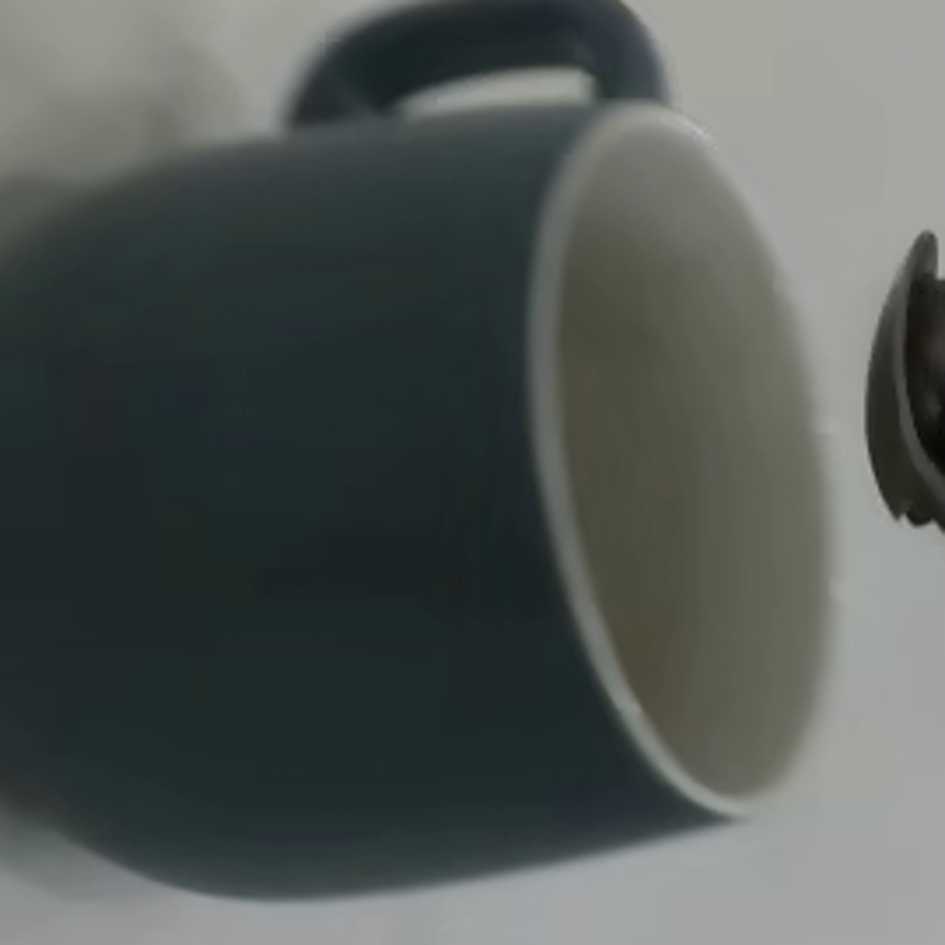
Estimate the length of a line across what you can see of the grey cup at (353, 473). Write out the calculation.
True span ≈ 8.8 cm
Edge pixels: (293, 139), (428, 883)
Span in pixels = √((428 − 293)² + (883 − 139)²) = 756 px
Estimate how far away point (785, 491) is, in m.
0.28
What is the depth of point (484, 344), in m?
0.22
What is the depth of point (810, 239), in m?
0.54
